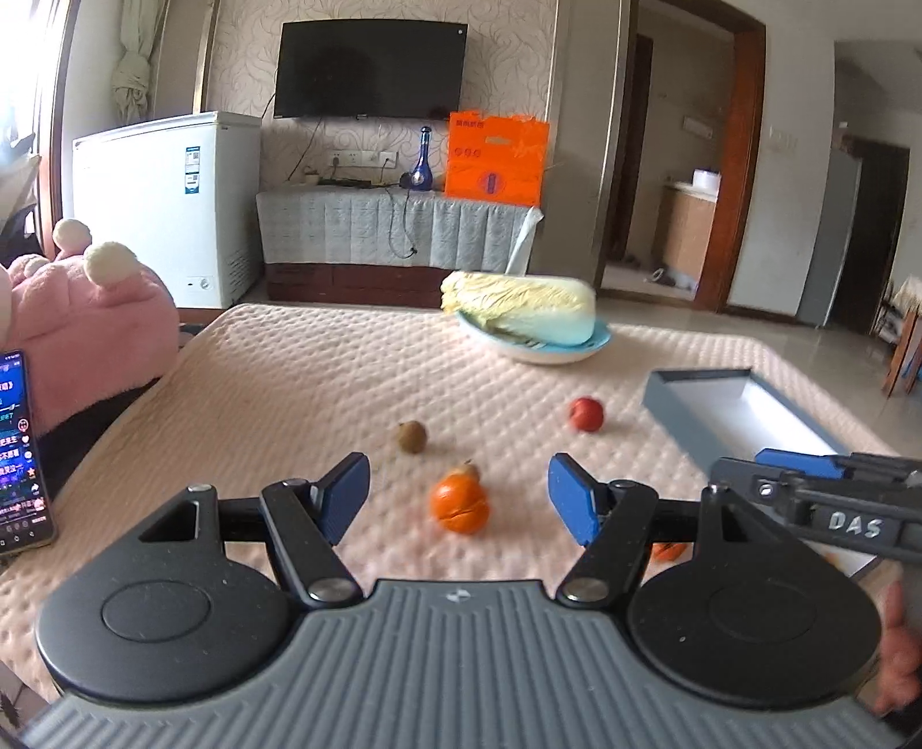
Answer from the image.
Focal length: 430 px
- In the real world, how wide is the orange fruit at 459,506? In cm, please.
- Around 3.9 cm across.
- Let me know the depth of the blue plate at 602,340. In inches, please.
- 21.1 in, roughly.
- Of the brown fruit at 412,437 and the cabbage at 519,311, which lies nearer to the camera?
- It looks like the brown fruit is nearer.
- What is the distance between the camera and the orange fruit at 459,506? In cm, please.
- Approximately 26.0 cm.
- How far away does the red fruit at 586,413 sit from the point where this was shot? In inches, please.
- Depth: 15.0 in.
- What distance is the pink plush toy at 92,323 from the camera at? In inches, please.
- Looks like 10.9 in.
